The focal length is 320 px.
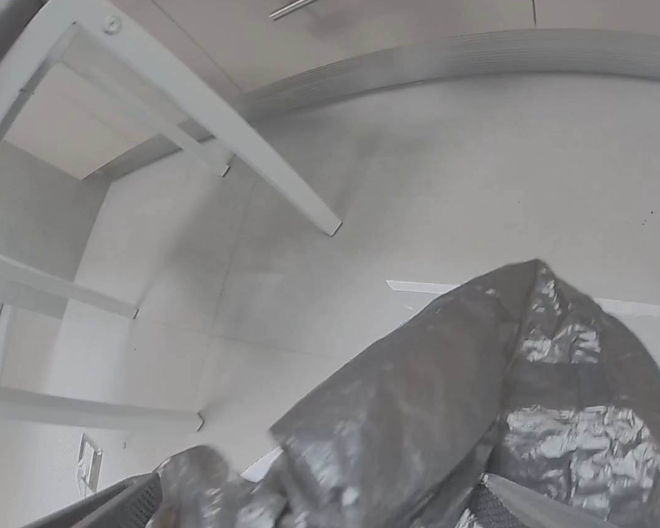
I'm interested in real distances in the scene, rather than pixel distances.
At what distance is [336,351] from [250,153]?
0.249 m

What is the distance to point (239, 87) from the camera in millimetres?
514

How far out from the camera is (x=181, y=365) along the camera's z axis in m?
0.502

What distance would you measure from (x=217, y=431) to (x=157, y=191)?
2.100ft

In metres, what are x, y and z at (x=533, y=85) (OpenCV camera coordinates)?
(0.300, -0.271, 0.410)

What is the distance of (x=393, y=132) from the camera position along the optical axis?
1.596ft

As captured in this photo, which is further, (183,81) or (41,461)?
(41,461)

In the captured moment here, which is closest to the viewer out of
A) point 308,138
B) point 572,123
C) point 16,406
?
point 16,406

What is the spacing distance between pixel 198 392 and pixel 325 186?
0.388 m

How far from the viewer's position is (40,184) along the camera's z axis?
0.781 m

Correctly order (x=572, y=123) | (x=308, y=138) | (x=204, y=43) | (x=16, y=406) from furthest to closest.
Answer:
(x=308, y=138)
(x=204, y=43)
(x=572, y=123)
(x=16, y=406)

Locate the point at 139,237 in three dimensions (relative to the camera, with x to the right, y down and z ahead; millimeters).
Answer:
(-479, -82, 736)

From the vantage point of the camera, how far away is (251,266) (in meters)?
0.511

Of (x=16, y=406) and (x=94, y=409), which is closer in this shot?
(x=16, y=406)

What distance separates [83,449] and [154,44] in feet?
2.762

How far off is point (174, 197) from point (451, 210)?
618mm

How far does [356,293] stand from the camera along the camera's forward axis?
0.407 metres

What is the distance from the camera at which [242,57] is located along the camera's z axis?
45.5 cm

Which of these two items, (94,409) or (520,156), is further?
(520,156)

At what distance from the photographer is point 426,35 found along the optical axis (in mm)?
373

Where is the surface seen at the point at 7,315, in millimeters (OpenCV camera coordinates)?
(-1827, 215, 1278)

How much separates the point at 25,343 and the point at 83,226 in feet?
2.229

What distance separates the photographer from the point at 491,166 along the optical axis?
39.3cm
